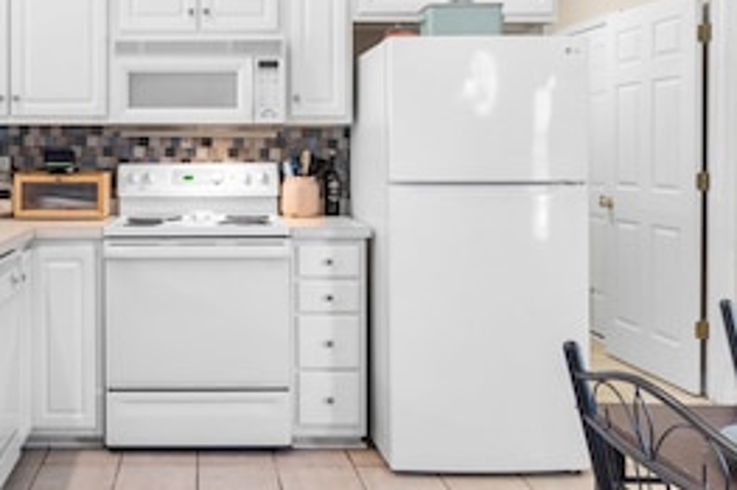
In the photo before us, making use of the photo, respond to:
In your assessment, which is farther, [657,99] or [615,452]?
[657,99]

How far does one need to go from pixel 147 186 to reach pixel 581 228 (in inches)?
69.7

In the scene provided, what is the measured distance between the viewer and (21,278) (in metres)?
2.65

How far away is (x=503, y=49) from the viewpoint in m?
2.95

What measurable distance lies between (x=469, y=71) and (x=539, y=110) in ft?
0.98

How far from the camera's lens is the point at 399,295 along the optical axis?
3.02 m

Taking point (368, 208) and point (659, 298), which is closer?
point (368, 208)

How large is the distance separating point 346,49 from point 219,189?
0.84 meters

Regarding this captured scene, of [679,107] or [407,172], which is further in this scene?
[679,107]

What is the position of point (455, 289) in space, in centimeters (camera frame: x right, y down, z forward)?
(29, 15, 303)

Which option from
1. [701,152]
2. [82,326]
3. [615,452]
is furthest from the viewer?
[701,152]

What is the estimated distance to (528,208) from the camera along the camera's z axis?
120 inches

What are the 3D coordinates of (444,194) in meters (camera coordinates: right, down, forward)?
(0.25, -0.21, 2.98)

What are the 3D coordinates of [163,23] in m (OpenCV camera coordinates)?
(-0.89, -0.96, 3.10)

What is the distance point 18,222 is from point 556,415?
7.47 ft

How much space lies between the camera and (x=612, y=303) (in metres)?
4.66

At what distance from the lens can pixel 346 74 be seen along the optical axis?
10.9 ft

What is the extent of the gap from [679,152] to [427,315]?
5.71 feet

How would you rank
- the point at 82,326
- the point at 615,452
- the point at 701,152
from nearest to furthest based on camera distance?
the point at 615,452, the point at 82,326, the point at 701,152

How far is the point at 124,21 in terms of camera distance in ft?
10.0

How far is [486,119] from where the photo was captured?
297 cm

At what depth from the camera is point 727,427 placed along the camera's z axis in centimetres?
146

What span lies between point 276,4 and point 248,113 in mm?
496
